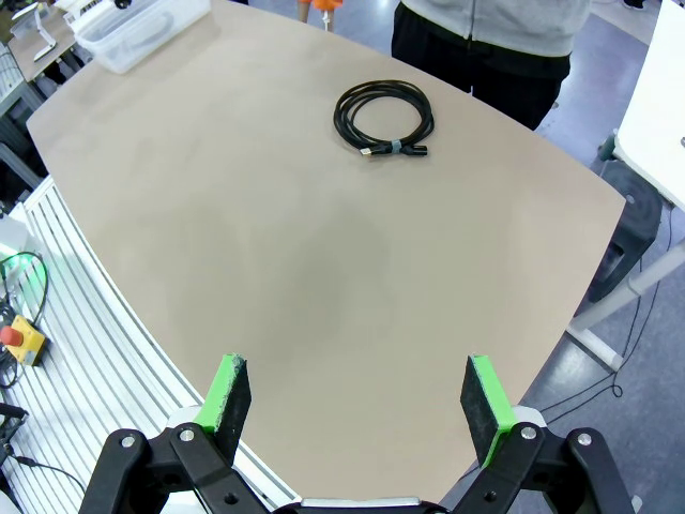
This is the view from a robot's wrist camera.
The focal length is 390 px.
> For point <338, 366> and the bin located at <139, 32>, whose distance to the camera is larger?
bin located at <139, 32>
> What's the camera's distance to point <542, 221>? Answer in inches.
18.8
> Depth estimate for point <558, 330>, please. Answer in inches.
16.5
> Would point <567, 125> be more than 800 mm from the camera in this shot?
yes
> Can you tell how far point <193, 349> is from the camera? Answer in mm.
451
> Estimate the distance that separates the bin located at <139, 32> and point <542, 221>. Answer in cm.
87.2
